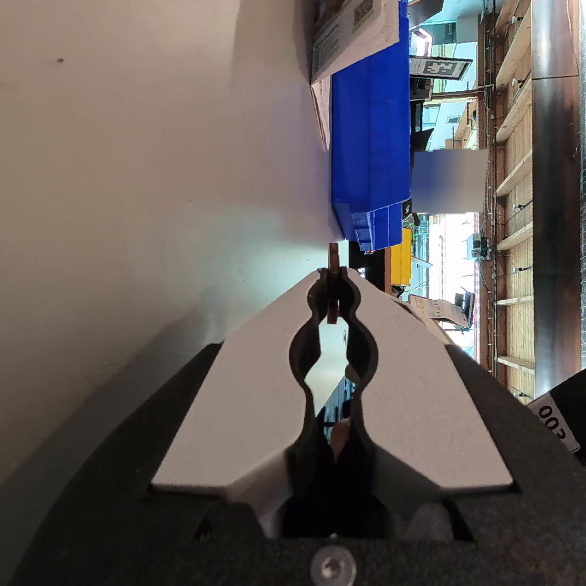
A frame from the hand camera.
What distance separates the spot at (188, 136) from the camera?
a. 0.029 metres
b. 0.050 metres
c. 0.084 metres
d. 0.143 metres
d
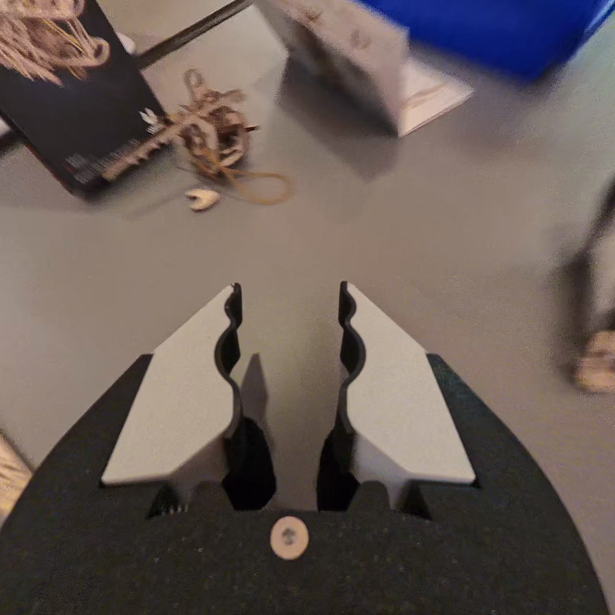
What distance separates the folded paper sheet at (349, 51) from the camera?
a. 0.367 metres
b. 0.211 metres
b
